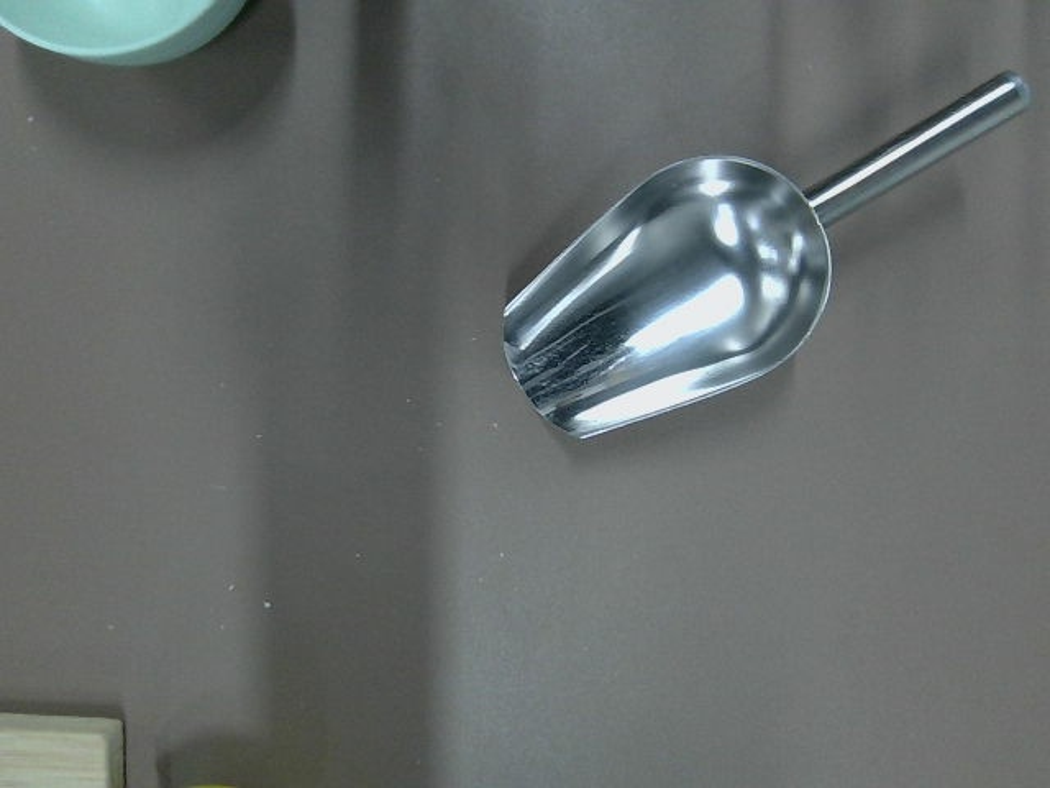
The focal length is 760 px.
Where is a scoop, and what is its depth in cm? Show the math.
Location: (675, 296)
Edges: (709, 158), (826, 304)
Size in the image = √((826 - 709)² + (304 - 158)²) = 187 px
Actual size ≈ 7.8 cm
Depth = focal length × actual size / size in the image = 760 × 7.8 / 187 = 31.7 cm
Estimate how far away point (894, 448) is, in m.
0.358
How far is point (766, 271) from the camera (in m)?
0.329
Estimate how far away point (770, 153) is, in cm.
35.4
